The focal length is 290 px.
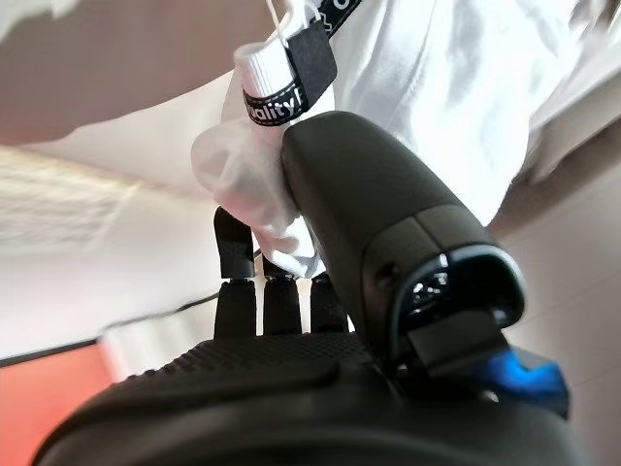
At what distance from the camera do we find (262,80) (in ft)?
0.279

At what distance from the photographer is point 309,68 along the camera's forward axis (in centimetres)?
8.9

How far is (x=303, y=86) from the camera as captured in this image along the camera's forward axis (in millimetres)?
89

